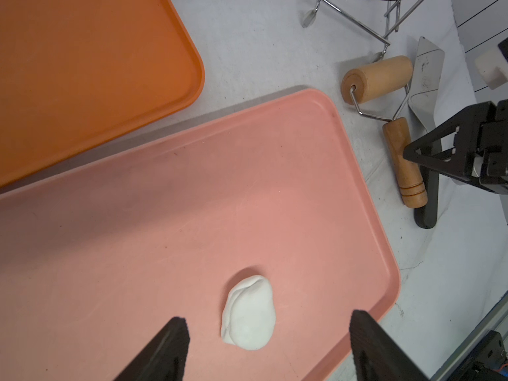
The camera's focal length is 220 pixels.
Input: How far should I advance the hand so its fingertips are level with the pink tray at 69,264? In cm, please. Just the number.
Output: 6.6
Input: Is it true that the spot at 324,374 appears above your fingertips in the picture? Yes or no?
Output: no
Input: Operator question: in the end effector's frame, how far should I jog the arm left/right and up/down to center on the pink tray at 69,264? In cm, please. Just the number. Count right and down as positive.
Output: -14.0, 3.0
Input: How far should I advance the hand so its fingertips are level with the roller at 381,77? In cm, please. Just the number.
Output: 23.4
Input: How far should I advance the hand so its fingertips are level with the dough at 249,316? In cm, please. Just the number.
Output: 7.3
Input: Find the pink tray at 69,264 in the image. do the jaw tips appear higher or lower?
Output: lower
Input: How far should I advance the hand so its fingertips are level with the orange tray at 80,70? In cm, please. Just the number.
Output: 14.1
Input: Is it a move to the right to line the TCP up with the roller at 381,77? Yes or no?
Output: yes
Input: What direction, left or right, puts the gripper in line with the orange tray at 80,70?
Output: left
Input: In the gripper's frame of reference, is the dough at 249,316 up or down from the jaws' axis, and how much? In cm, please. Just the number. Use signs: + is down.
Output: 9.6
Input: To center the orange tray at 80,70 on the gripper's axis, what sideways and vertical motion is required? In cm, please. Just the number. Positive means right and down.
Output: -14.0, -9.3
